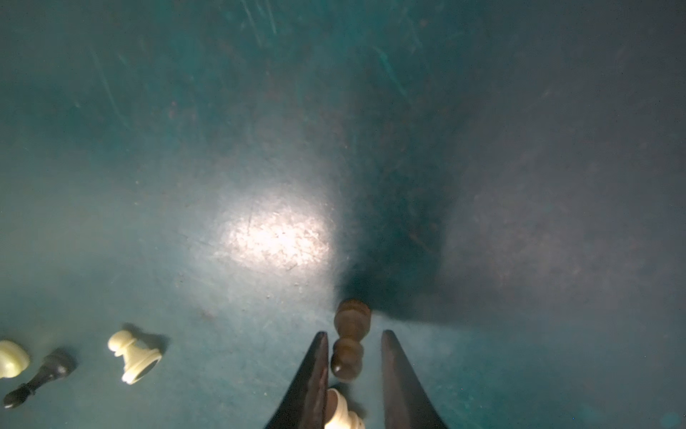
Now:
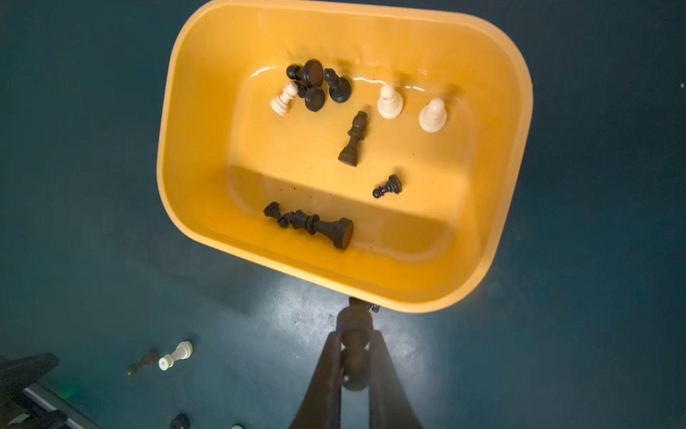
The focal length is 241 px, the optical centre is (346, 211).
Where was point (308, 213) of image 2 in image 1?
out of view
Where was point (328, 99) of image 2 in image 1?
out of view
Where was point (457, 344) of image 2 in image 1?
out of view
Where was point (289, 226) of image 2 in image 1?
out of view
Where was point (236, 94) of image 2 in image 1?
out of view
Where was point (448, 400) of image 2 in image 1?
[306, 81]
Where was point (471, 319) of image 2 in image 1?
out of view
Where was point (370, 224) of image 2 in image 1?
out of view
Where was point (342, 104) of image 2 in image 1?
out of view
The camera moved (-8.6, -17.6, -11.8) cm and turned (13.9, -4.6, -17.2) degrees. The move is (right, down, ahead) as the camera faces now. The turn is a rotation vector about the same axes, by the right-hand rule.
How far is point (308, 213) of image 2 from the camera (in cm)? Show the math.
In image 1: out of view, so can't triangulate
Estimated depth ~ 22.7 cm
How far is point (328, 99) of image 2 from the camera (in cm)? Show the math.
In image 1: out of view, so can't triangulate
Estimated depth ~ 22.3 cm
